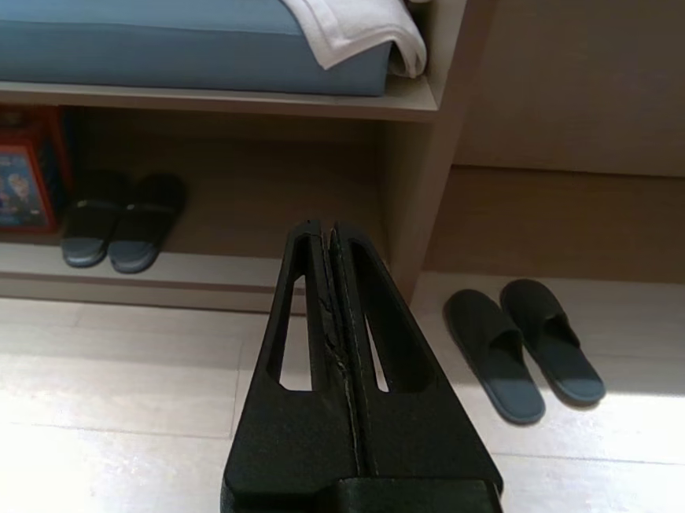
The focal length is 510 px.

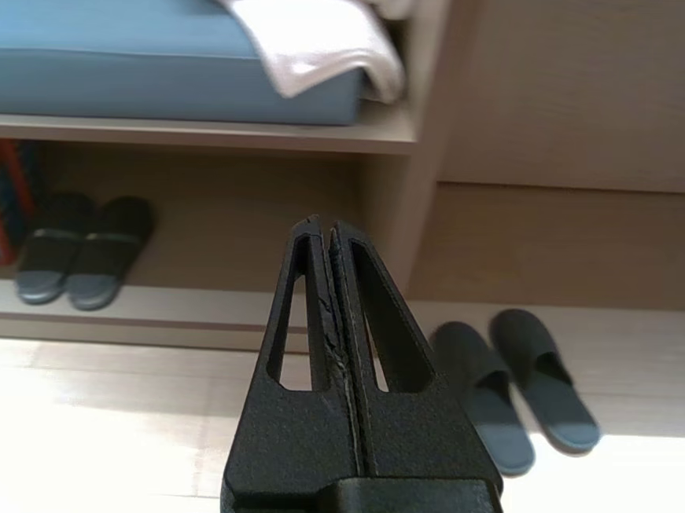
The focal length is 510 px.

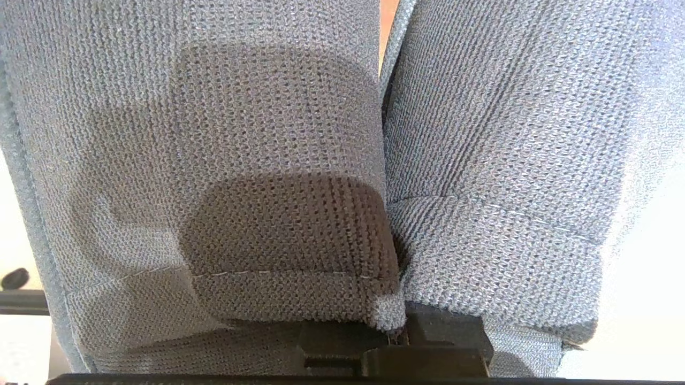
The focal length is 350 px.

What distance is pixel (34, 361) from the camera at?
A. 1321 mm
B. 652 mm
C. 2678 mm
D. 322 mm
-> D
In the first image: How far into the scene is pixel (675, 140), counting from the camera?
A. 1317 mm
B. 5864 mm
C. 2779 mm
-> A
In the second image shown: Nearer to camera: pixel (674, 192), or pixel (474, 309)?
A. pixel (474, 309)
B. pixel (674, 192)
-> A
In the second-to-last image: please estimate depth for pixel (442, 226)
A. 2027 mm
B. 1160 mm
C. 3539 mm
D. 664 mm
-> B
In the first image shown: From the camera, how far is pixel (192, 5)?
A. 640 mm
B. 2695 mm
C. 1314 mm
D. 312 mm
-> A
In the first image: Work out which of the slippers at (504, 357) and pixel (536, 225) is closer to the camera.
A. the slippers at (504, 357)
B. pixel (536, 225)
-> A
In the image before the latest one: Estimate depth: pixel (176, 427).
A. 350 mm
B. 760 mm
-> B
